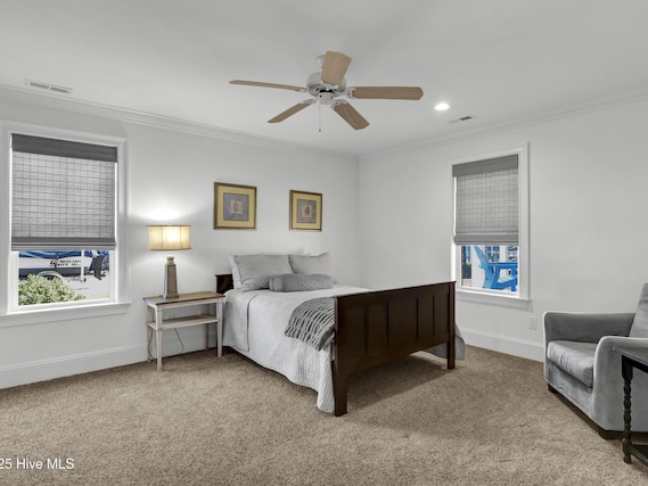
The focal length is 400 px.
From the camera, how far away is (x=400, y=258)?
530 centimetres

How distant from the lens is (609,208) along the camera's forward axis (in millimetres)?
3441

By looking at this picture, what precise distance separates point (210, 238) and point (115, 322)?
1258 mm

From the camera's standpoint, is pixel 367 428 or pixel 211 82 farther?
pixel 211 82

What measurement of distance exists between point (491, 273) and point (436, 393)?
2.02 meters

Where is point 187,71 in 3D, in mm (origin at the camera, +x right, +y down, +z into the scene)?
(-1002, -1263, 2941)

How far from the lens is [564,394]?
9.26 ft

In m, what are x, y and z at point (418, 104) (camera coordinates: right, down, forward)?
(0.86, -1.27, 3.59)

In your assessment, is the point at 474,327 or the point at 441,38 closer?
the point at 441,38

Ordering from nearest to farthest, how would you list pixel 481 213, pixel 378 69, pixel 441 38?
pixel 441 38 < pixel 378 69 < pixel 481 213

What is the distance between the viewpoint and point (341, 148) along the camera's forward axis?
5394mm

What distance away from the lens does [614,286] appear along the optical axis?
3426 mm

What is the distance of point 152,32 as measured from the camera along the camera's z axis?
7.86 feet

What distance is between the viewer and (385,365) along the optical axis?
12.5ft

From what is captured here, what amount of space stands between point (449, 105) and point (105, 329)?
3.86 m

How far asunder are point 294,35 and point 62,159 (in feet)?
8.39

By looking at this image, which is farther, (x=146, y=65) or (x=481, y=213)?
(x=481, y=213)

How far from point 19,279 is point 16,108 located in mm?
1461

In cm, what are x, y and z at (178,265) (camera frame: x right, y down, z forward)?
(-155, 24, 427)

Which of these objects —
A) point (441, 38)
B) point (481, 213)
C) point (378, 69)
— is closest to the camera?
point (441, 38)

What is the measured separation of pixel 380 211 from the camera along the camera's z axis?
18.3 feet

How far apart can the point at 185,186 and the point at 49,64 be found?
164 centimetres

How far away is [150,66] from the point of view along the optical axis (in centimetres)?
287
